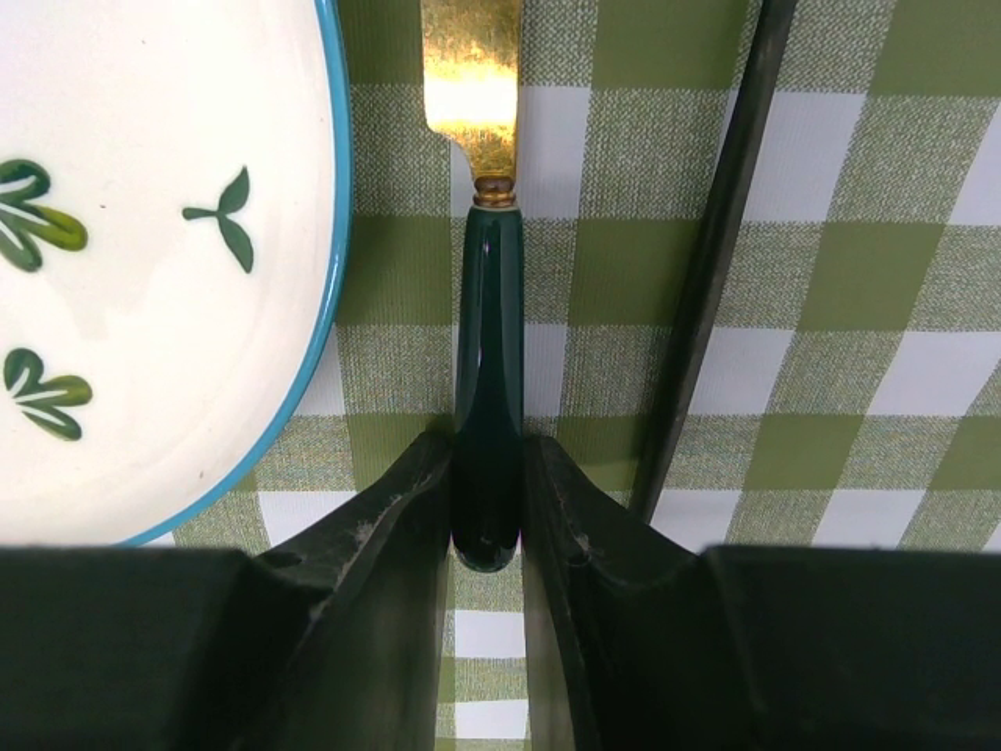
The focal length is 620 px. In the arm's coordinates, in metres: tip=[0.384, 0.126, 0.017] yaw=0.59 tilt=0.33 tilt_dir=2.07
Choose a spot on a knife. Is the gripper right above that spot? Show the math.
Knife: at (471, 35)
Going straight down, the gripper lands at: (486, 447)
Error right in the image ≈ -0.002 m
Error up in the image ≈ 0.088 m
Image right, in the arm's axes = (cos(yaw), sin(yaw)) = (cos(0.59), sin(0.59)) = (0.831, 0.556)
Image up, in the arm's axes = (-sin(yaw), cos(yaw)) = (-0.556, 0.831)
Move = error right × image right + error up × image up = -0.002 × (0.831, 0.556) + 0.088 × (-0.556, 0.831) = (-0.051, 0.072) m
New position = tip + move = (0.384, 0.126) + (-0.051, 0.072) = (0.333, 0.198) m
Distance to move = √((-0.051)² + 0.072²) = 0.088 m
Lined up (within 0.02 m)? 0.088 ≥ 0.02, so no
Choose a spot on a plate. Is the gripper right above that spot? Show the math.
Plate: at (175, 133)
Going straight down, the gripper lands at: (486, 447)
Error right in the image ≈ -0.052 m
Error up in the image ≈ 0.073 m
Image right, in the arm's axes = (cos(yaw), sin(yaw)) = (cos(0.59), sin(0.59)) = (0.831, 0.556)
Image up, in the arm's axes = (-sin(yaw), cos(yaw)) = (-0.556, 0.831)
Move = error right × image right + error up × image up = -0.052 × (0.831, 0.556) + 0.073 × (-0.556, 0.831) = (-0.084, 0.032) m
New position = tip + move = (0.384, 0.126) + (-0.084, 0.032) = (0.300, 0.158) m
Distance to move = √((-0.084)² + 0.032²) = 0.090 m
Lined up (within 0.02 m)? 0.090 ≥ 0.02, so no
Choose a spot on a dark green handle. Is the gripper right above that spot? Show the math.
Dark green handle: at (491, 312)
Going straight down, the gripper lands at: (486, 447)
Error right in the image ≈ 0.001 m
Error up in the image ≈ 0.043 m
Image right, in the arm's axes = (cos(yaw), sin(yaw)) = (cos(0.59), sin(0.59)) = (0.831, 0.556)
Image up, in the arm's axes = (-sin(yaw), cos(yaw)) = (-0.556, 0.831)
Move = error right × image right + error up × image up = 0.001 × (0.831, 0.556) + 0.043 × (-0.556, 0.831) = (-0.023, 0.036) m
New position = tip + move = (0.384, 0.126) + (-0.023, 0.036) = (0.361, 0.162) m
Distance to move = √((-0.023)² + 0.036²) = 0.043 m
Lined up (within 0.02 m)? 0.043 ≥ 0.02, so no
